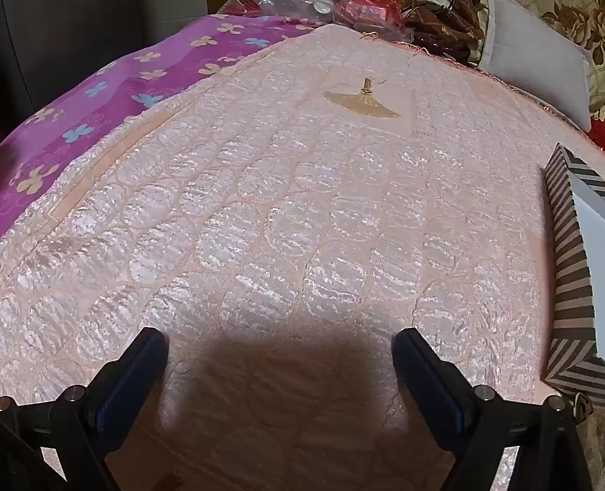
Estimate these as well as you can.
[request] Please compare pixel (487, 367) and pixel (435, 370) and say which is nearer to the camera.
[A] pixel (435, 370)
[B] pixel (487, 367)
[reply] [A]
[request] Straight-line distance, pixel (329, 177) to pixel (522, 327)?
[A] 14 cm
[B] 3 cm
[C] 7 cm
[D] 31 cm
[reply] [A]
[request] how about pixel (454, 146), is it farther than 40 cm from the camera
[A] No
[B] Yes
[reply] [A]
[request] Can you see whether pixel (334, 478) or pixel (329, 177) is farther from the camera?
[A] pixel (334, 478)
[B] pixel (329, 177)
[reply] [B]
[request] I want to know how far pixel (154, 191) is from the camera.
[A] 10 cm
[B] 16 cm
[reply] [B]
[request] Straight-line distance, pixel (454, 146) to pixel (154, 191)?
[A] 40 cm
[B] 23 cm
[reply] [B]
